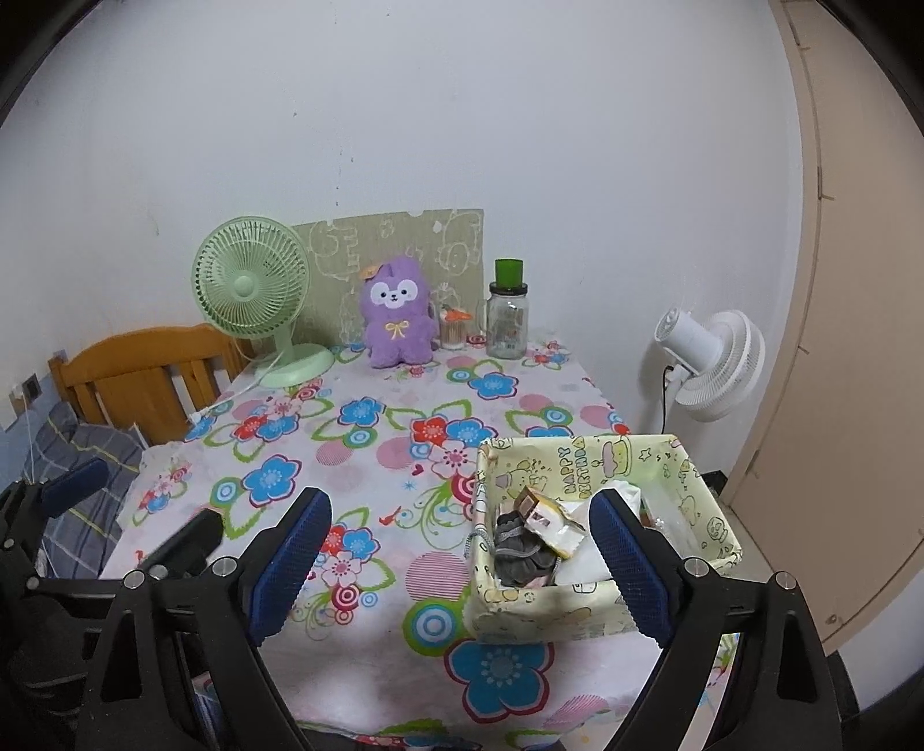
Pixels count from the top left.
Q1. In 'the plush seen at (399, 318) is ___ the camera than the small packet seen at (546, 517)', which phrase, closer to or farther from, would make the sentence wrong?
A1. Closer to

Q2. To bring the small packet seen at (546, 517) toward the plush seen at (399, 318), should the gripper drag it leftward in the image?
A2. Yes

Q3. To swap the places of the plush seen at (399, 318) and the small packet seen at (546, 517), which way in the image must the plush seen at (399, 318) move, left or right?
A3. Right

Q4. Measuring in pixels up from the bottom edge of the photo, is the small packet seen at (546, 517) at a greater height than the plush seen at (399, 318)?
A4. No

